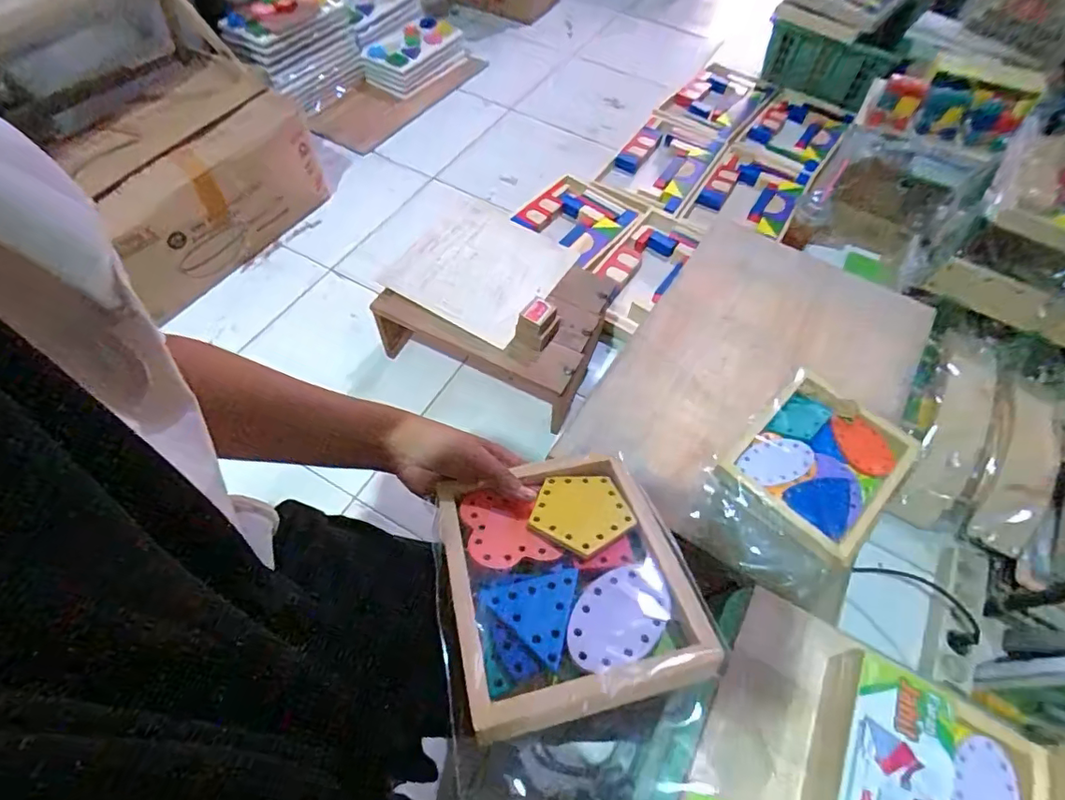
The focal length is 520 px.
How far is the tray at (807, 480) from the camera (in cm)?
60.2
